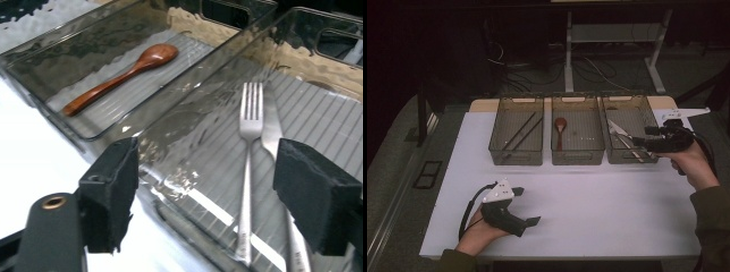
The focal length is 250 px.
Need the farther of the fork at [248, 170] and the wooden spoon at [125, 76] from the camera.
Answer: wooden spoon
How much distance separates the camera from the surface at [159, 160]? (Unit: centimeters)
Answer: 22.0
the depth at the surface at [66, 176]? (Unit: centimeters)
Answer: 24.3
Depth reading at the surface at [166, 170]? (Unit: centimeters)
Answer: 23.6
